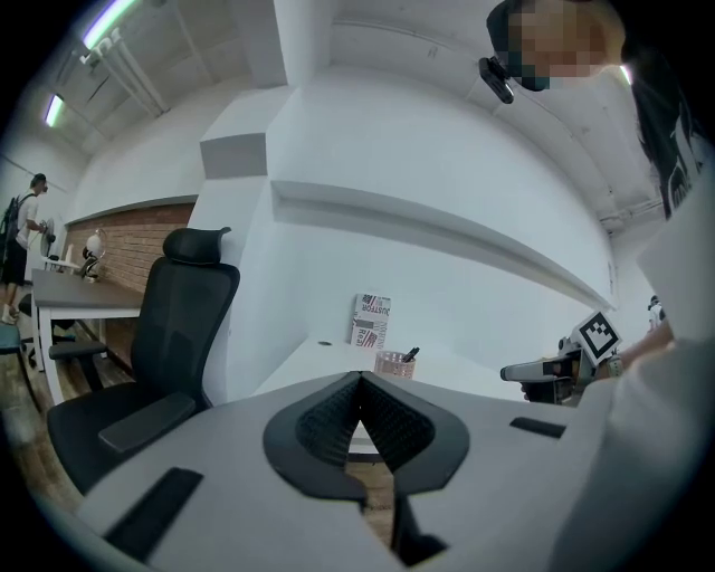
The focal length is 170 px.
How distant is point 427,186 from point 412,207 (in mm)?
150

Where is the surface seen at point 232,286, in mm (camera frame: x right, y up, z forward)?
(-421, -2, 491)

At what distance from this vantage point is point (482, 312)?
91.3cm

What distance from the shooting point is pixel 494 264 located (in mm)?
958

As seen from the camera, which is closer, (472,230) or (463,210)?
(463,210)

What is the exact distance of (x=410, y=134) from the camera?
0.81 m

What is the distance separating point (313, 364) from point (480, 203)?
1.17 m

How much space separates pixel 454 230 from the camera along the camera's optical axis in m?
0.94

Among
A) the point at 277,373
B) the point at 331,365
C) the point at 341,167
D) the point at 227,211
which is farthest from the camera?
the point at 341,167

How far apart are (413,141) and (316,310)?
1.14 meters

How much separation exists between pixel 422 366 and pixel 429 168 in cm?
101.4

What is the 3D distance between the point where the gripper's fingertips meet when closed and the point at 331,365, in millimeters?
443

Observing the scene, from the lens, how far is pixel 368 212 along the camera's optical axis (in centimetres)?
89.9

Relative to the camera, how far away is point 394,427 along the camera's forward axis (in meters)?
0.07

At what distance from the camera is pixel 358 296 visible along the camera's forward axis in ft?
2.69

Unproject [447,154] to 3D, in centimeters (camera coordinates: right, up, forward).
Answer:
(55.6, 82.1, 82.5)

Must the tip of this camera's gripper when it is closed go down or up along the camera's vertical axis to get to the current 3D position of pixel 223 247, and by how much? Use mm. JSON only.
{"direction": "up", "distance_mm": 222}

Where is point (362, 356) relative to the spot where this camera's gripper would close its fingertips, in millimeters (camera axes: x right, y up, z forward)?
(9, -234, 540)

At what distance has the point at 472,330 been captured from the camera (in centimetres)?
89.5

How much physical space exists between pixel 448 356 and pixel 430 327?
7.46 inches

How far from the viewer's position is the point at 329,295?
83.3 centimetres

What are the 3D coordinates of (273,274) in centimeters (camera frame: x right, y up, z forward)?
(-44.0, 6.0, 81.5)

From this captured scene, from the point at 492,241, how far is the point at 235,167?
61.95 inches

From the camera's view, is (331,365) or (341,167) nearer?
(331,365)

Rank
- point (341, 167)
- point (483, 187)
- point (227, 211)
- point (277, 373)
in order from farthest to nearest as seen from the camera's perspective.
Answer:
1. point (483, 187)
2. point (341, 167)
3. point (227, 211)
4. point (277, 373)

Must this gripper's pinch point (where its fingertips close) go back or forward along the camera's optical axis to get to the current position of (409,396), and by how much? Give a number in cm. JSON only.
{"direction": "back", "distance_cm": 3.6}

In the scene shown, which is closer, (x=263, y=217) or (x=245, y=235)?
(x=245, y=235)
